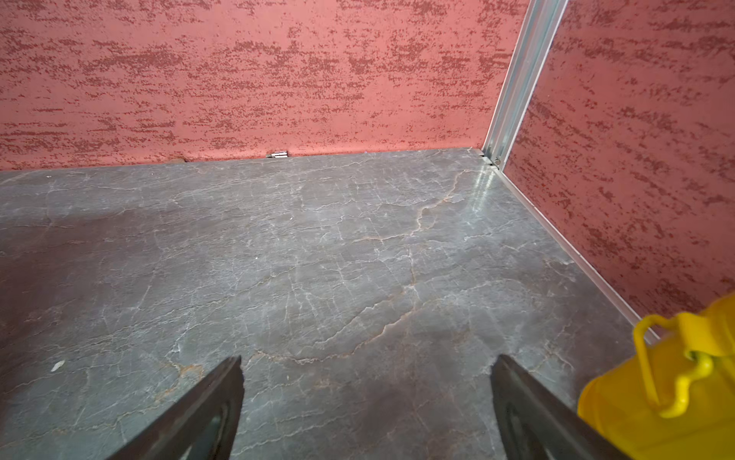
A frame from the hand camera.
Query: How far from the camera would you say pixel (119, 177) is?
A: 75.1 cm B: 36.1 cm C: 17.3 cm D: 156.4 cm
Result: B: 36.1 cm
Query: How far off is pixel (96, 161) from whoever took this picture?
A: 19.6 cm B: 41.5 cm
Result: B: 41.5 cm
Query: What's the distance from my viewpoint to pixel (647, 132)?
A: 110.5 cm B: 12.2 cm C: 53.0 cm D: 25.4 cm
Result: D: 25.4 cm
Query: Is pixel (447, 414) or pixel (538, 101) the nearer one?
A: pixel (447, 414) B: pixel (538, 101)
Result: A: pixel (447, 414)
